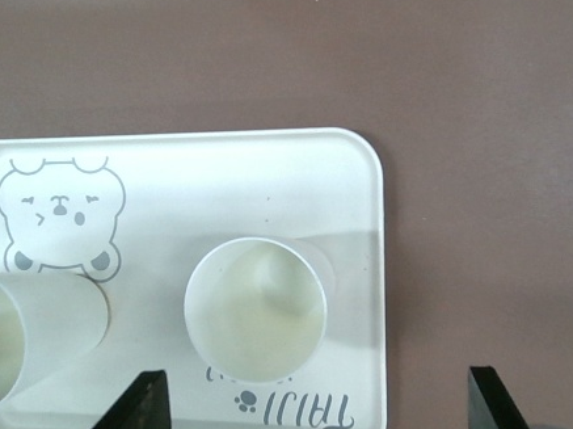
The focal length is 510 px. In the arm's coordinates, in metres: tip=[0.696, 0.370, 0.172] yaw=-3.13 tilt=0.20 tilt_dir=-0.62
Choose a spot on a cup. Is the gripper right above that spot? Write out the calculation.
Cup: pixel (43, 320)
Going straight down, the gripper lands at: (375, 284)
Offset right in the picture ~ -0.192 m
Offset up in the picture ~ -0.014 m
Picture right, in the arm's axes = (cos(yaw), sin(yaw)) = (cos(-3.13), sin(-3.13)) = (-1.000, -0.012)
Picture up, in the arm's axes = (-sin(yaw), cos(yaw)) = (0.012, -1.000)
Move = offset right * picture right + offset up * picture up = -0.192 * (-1.000, -0.012) + (-0.014) * (0.012, -1.000) = (0.192, 0.016) m
New position = tip + move = (0.696, 0.370) + (0.192, 0.016) = (0.888, 0.386) m
Length of the move = sqrt(0.192**2 + 0.016**2) = 0.193 m
Lined up (within 0.02 m)? 0.193 >= 0.02, so no
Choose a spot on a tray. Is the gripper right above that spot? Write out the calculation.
Tray: pixel (148, 202)
Going straight down, the gripper lands at: (375, 284)
Offset right in the picture ~ -0.159 m
Offset up in the picture ~ 0.055 m
Picture right, in the arm's axes = (cos(yaw), sin(yaw)) = (cos(-3.13), sin(-3.13)) = (-1.000, -0.012)
Picture up, in the arm's axes = (-sin(yaw), cos(yaw)) = (0.012, -1.000)
Move = offset right * picture right + offset up * picture up = -0.159 * (-1.000, -0.012) + 0.055 * (0.012, -1.000) = (0.160, -0.053) m
New position = tip + move = (0.696, 0.370) + (0.160, -0.053) = (0.856, 0.317) m
Length of the move = sqrt(0.160**2 + (-0.053)**2) = 0.169 m
Lined up (within 0.02 m)? 0.169 >= 0.02, so no
